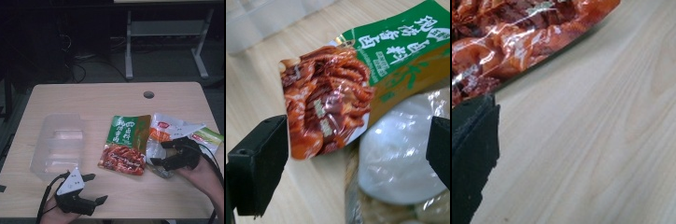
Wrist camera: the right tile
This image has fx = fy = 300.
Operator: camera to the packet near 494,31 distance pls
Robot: The depth is 8.0 inches.
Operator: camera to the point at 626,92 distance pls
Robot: The depth is 7.8 inches.
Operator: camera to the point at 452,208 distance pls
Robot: The depth is 2.7 inches.
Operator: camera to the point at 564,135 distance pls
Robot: The depth is 7.0 inches.
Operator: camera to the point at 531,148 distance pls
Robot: The depth is 6.8 inches.
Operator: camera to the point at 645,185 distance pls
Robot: The depth is 6.3 inches.
